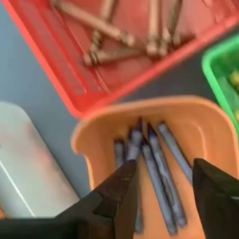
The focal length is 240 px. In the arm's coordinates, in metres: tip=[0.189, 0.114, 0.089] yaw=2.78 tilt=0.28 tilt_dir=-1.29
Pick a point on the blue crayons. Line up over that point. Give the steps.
Blue crayons: at (158, 170)
Going straight down, the gripper lands at: (176, 138)
Offset right in the image ≈ -0.015 m
Offset up in the image ≈ -0.028 m
Image right, in the arm's axes = (cos(yaw), sin(yaw)) = (cos(2.78), sin(2.78)) = (-0.935, 0.354)
Image up, in the arm's axes = (-sin(yaw), cos(yaw)) = (-0.354, -0.935)
Move = offset right × image right + offset up × image up = -0.015 × (-0.935, 0.354) + (-0.028) × (-0.354, -0.935) = (0.024, 0.021) m
Target = tip + move = (0.189, 0.114) + (0.024, 0.021) = (0.213, 0.135) m
Length of the move = √(0.024² + 0.021²) = 0.032 m
Lined up before moving (within 0.02 m)? 0.032 ≥ 0.02, so no
